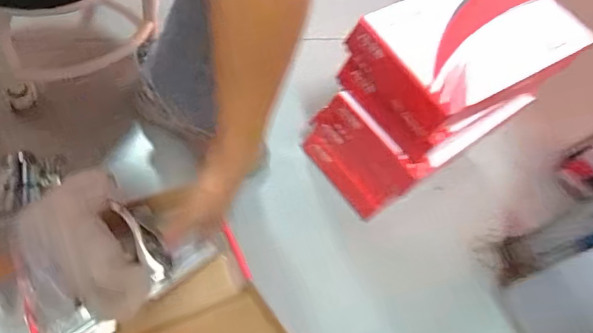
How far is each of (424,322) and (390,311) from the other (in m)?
0.046

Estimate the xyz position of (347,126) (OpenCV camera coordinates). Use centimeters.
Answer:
(6.5, -5.5, 64.0)

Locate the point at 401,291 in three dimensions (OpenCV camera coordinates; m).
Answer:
(0.144, 0.178, 0.710)

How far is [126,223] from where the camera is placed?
1.789 feet

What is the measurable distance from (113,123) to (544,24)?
616mm

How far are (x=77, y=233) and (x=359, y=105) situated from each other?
385 millimetres

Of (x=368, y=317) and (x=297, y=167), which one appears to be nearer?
(x=368, y=317)

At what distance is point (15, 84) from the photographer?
0.645 metres

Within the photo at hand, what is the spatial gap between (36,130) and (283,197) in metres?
0.392

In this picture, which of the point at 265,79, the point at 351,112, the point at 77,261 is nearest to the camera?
the point at 265,79

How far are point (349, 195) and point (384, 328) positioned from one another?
0.627 feet

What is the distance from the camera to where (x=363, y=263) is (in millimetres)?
725

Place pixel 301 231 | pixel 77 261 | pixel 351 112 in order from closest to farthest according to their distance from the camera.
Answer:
1. pixel 77 261
2. pixel 351 112
3. pixel 301 231

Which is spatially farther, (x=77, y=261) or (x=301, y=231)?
(x=301, y=231)

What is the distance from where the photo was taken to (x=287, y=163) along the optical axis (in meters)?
0.736

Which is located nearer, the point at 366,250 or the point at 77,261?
the point at 77,261

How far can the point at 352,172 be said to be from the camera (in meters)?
0.695

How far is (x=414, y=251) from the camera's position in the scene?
0.751m

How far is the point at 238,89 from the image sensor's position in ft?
1.065

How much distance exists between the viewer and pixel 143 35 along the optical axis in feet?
2.329

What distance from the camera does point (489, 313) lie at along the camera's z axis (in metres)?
0.706

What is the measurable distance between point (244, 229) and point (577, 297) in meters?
0.413

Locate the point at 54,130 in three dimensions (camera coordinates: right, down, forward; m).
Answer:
(-0.378, -0.056, 0.674)
